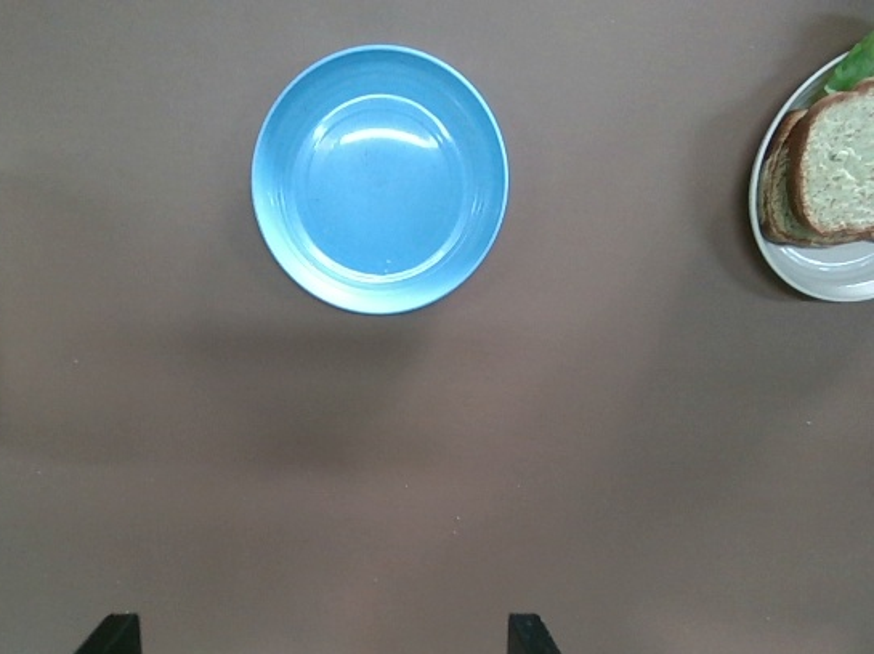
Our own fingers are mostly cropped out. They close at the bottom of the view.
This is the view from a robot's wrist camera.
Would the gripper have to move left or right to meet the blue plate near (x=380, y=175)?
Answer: right
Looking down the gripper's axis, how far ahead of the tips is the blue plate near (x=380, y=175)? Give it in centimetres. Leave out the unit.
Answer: 35.2
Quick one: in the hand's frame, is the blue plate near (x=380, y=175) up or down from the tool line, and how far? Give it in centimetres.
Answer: 20.6 up
